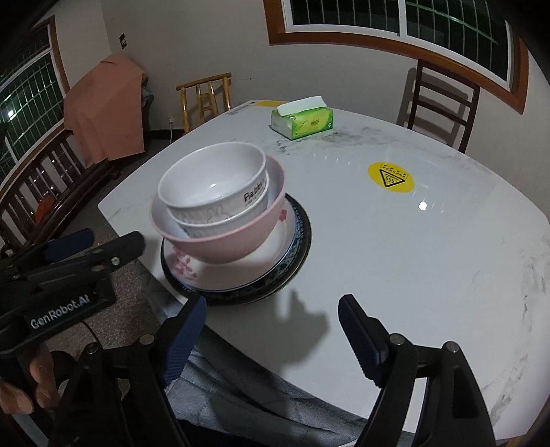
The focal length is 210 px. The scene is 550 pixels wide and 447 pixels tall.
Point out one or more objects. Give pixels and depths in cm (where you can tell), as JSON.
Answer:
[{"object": "pink bowl", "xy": [223, 244], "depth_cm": 17.8}, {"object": "dark-rimmed plate", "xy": [299, 248], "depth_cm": 23.9}, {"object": "round yellow warning sticker", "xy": [390, 177], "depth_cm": 34.7}, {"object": "dark wooden chair", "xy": [444, 115]}]

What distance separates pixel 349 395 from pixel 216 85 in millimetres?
1735

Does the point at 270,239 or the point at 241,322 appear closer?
the point at 241,322

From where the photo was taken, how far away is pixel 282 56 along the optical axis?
3.024ft

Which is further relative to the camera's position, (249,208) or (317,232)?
(317,232)

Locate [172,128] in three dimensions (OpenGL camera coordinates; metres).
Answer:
(-1.101, 1.210, -1.929)

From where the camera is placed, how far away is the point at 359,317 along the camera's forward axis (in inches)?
3.48

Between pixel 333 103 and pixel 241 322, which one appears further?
pixel 333 103

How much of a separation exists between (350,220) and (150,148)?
2531 millimetres

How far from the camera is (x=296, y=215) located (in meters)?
0.272

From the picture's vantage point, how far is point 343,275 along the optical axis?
24.1cm

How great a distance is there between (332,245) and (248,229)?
137 mm

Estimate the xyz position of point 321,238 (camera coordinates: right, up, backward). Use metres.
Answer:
(0.068, -0.001, -0.279)

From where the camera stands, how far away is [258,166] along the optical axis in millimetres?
219

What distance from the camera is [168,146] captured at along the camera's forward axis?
21.78 inches

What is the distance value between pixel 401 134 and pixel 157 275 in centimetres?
66.6

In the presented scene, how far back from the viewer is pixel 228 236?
16.9 cm

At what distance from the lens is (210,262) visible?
0.239 meters
